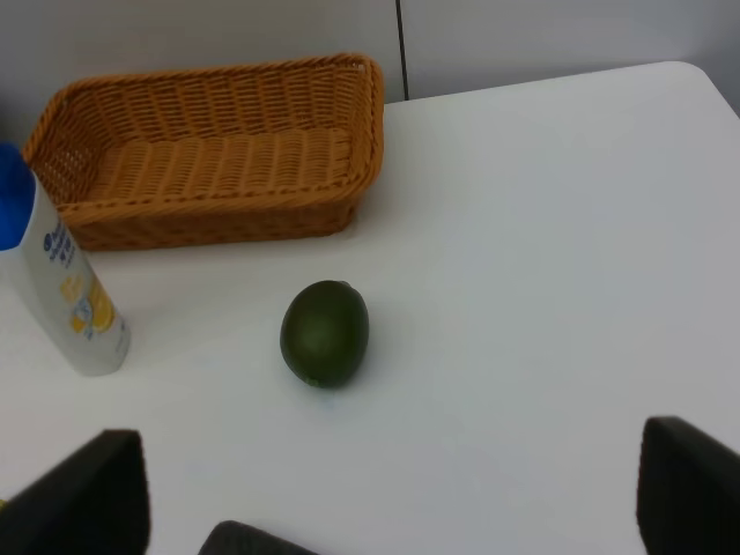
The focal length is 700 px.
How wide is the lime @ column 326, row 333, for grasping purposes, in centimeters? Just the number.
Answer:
5.5
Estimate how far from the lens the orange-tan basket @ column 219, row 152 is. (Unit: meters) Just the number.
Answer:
0.638
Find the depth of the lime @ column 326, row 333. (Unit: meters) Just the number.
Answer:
0.430
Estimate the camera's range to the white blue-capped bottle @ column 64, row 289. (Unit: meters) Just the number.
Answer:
0.422
